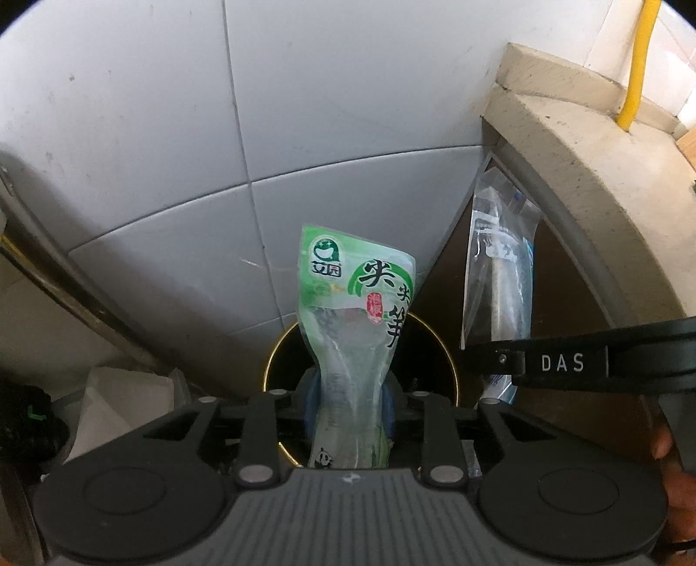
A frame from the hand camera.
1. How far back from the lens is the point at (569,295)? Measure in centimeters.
23.6 cm.
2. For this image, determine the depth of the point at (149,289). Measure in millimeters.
274 mm.
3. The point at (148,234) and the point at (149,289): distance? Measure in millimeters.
79 mm.
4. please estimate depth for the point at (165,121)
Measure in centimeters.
14.9 cm.
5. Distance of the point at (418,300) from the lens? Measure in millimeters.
548 mm.
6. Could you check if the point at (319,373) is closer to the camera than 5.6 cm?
No.
